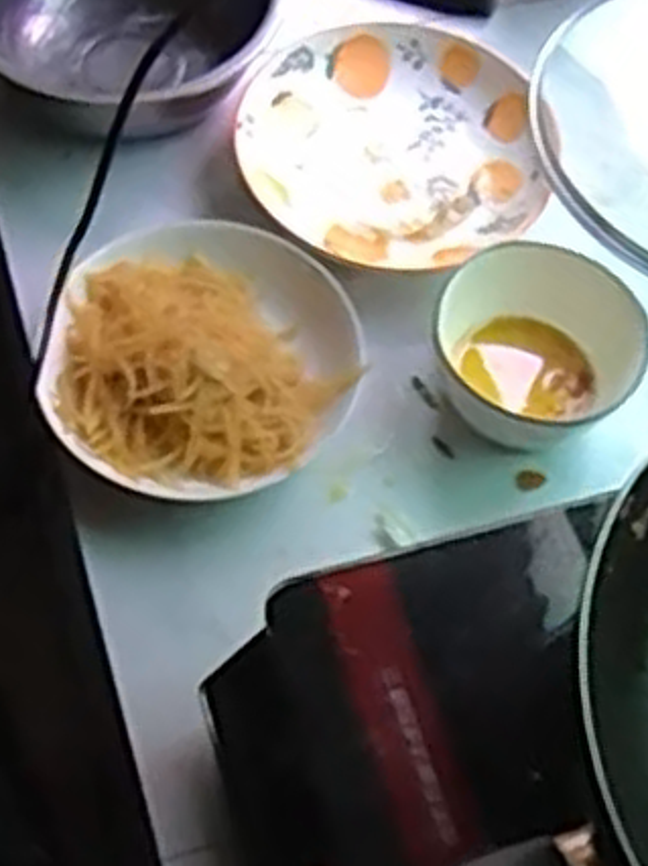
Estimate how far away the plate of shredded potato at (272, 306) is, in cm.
72.8
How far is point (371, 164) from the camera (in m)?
0.809
